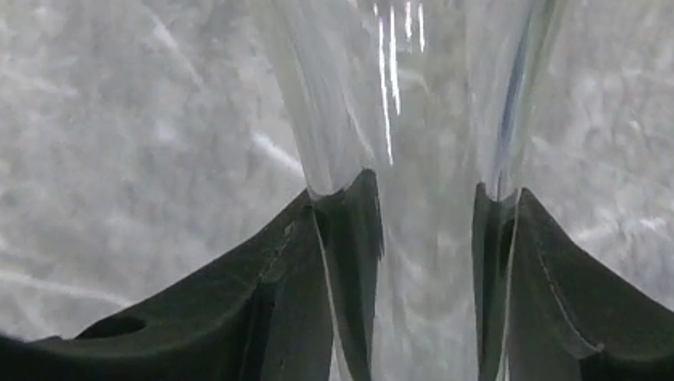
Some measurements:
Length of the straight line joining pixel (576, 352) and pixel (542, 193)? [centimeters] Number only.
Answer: 19.1
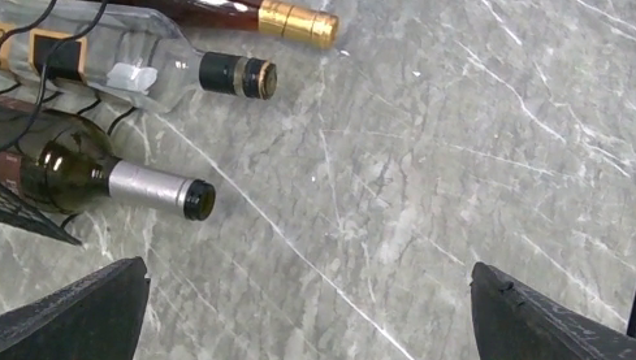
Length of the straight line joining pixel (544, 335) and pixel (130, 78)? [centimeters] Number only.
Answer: 37.9
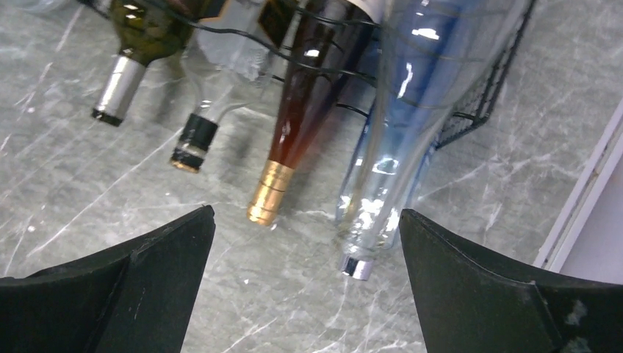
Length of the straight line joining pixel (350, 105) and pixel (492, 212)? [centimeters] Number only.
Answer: 19.1
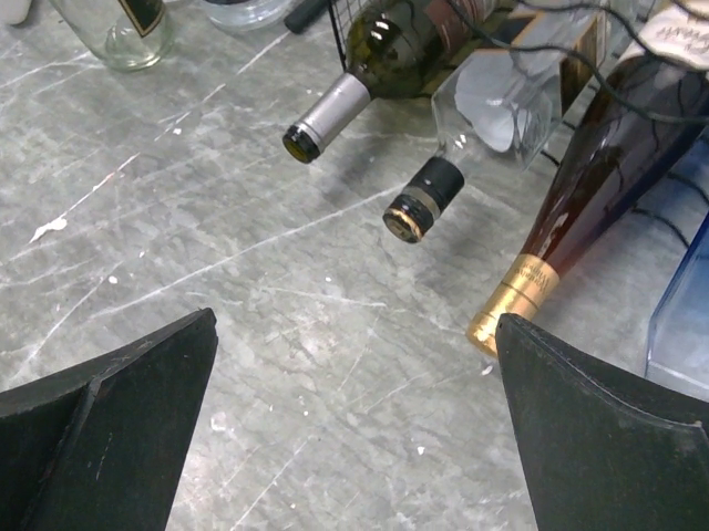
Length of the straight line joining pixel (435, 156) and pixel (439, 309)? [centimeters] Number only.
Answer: 10.6
